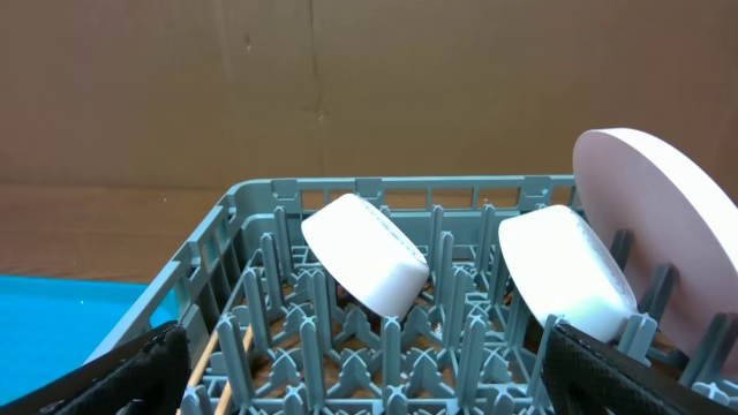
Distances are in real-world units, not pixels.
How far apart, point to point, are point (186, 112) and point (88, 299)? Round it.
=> 0.33 m
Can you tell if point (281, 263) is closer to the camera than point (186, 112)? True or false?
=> true
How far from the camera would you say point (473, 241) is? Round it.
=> 0.43 m
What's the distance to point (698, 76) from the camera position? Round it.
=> 0.50 m
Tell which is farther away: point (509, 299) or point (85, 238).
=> point (85, 238)
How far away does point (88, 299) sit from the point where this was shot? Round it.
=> 0.39 m
